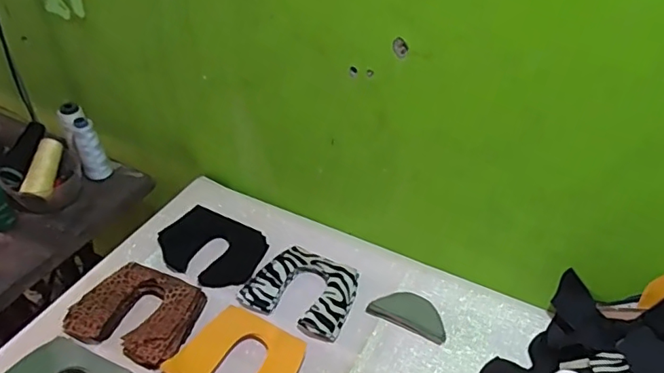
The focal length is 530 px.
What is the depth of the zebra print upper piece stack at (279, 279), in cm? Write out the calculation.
Edge pixels: (248, 279), (345, 321)
Actual size ≈ 15.6 cm
Size in pixels = √((345 - 248)² + (321 - 279)²) = 106 px
Depth = focal length × actual size / size in pixels = 530 × 15.6 / 106 = 78.0 cm
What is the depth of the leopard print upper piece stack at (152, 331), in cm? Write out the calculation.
Edge pixels: (85, 293), (189, 336)
Actual size ≈ 15.5 cm
Size in pixels = √((189 - 85)² + (336 - 293)²) = 113 px
Depth = focal length × actual size / size in pixels = 530 × 15.5 / 113 = 72.7 cm
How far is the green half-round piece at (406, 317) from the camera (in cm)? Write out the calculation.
Edge pixels: (368, 304), (446, 338)
Actual size ≈ 12.4 cm
Size in pixels = √((446 - 368)² + (338 - 304)²) = 85 px
Depth = focal length × actual size / size in pixels = 530 × 12.4 / 85 = 77.3 cm
